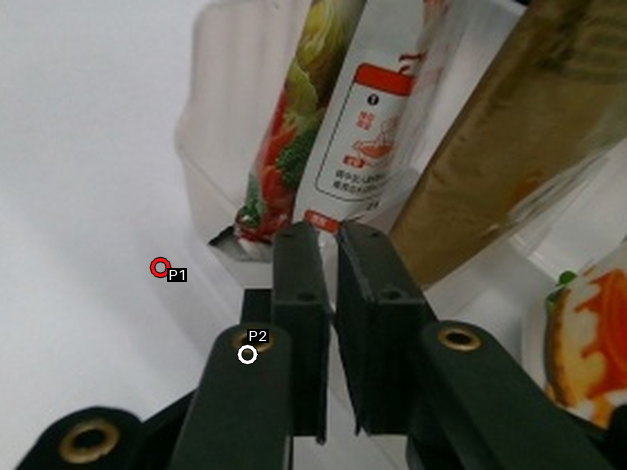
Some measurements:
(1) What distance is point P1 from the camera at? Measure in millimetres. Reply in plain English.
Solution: Depth: 202 mm.
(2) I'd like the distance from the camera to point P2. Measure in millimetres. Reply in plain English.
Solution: Roughly 66 mm.
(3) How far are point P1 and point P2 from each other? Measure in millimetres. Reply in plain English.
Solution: Estimated: 147 mm.
